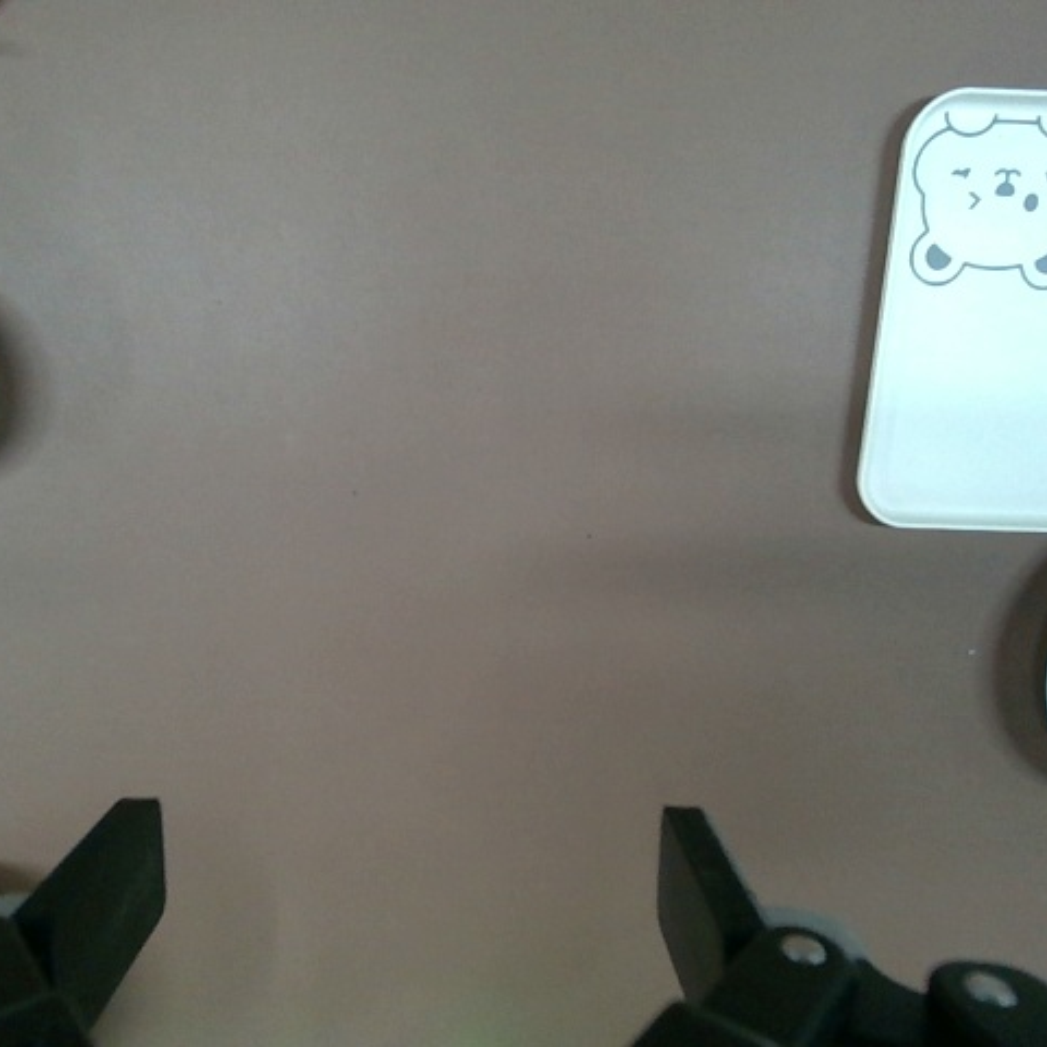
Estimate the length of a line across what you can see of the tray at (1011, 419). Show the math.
Actual size ≈ 26.8 cm
Opposite edges: (1006, 528), (1020, 92)
Size in the image = sqrt((1020 - 1006)^2 + (528 - 92)^2) = 436 px
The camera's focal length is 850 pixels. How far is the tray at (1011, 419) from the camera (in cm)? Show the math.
Distance = focal length * actual size / size in the image = 850 * 26.8 / 436 = 52.2 cm
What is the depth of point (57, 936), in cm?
11.4
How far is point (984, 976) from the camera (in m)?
0.097
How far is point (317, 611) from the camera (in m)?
0.566
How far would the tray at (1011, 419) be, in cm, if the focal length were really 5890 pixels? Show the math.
Distance = focal length * actual size / size in the image = 5890 * 26.8 / 436 = 362.0 cm
